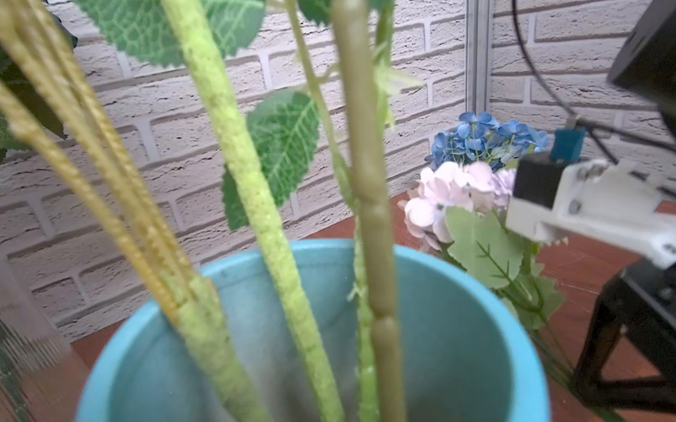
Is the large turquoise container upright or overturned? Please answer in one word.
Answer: Upright
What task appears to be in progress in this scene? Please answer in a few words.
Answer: Arranging flowers
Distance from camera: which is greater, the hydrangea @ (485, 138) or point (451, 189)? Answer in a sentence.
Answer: It would be the hydrangea @ (485, 138).
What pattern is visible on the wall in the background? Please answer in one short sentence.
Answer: The wall has a pale brick pattern.
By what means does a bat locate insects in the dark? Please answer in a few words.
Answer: Mainly by echolocation
